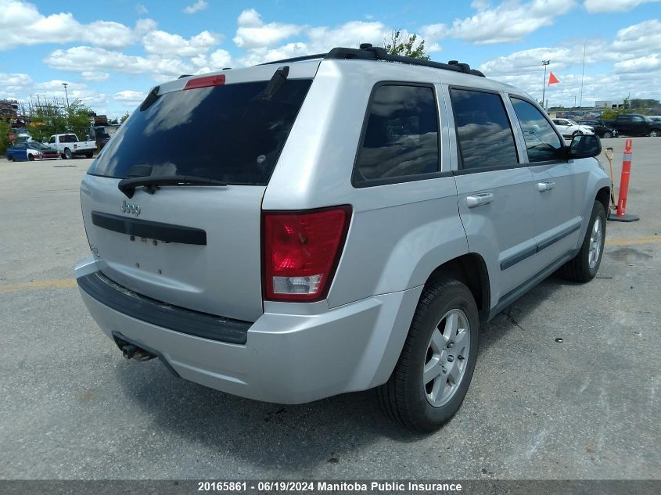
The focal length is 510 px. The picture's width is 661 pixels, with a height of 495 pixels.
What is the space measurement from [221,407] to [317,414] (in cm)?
58

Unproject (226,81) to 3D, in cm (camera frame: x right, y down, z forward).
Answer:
(-51, -81, 247)

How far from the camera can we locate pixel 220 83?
2.49 meters

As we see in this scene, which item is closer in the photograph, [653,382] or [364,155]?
[364,155]

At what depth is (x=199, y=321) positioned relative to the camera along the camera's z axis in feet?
7.28

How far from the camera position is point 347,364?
6.98ft

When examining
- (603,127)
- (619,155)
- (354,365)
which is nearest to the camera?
(354,365)

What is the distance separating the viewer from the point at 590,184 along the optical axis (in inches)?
178

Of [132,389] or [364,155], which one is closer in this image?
[364,155]

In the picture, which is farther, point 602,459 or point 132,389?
point 132,389

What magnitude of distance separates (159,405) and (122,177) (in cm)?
135

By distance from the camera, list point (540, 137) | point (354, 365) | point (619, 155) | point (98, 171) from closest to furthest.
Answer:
point (354, 365) < point (98, 171) < point (540, 137) < point (619, 155)

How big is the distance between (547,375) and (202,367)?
2.18 metres

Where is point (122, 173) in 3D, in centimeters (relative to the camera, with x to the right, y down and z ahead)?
(-109, -39, 265)

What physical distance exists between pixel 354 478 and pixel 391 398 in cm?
40

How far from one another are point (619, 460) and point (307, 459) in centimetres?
148

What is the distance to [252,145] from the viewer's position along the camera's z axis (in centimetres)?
217

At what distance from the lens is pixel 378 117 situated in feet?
7.61

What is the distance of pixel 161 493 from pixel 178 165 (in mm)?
1485

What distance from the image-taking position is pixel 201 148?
2336 mm

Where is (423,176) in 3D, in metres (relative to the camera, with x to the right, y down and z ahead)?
(0.45, -0.35, 2.46)

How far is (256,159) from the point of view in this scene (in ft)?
6.94

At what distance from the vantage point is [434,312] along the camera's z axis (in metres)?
2.43
